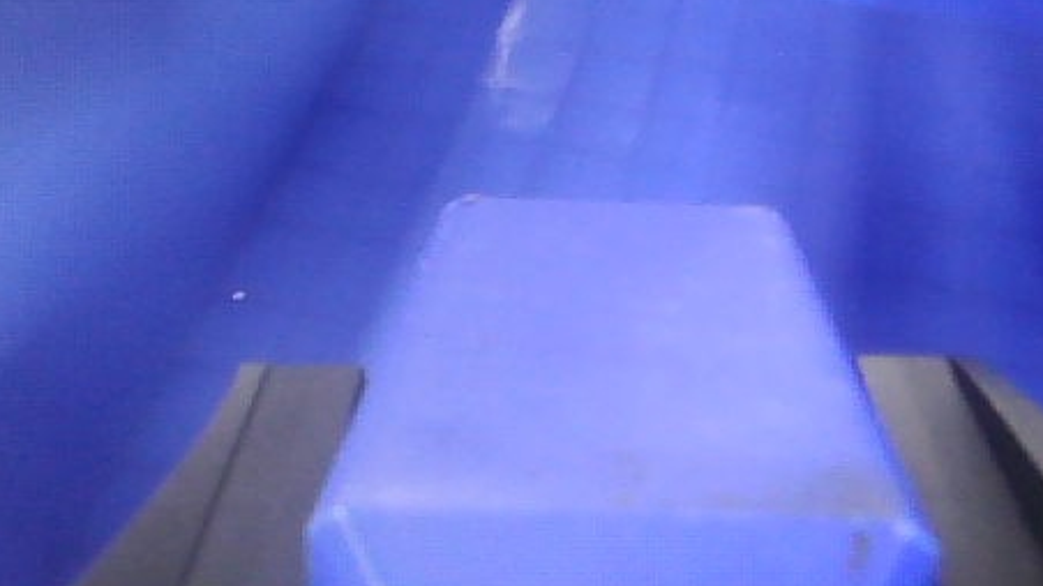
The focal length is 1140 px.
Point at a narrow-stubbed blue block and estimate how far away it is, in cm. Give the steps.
Pixel: (617, 499)
Endpoints: (340, 459), (889, 459)
Size in the image = 889 - 340 = 549 px
True size ≈ 3.9 cm
Distance from the camera = focal length · true size / size in the image = 1140 · 3.9 / 549 = 8.1 cm
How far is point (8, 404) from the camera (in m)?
0.274
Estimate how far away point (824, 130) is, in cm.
45.6
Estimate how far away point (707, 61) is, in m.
0.481
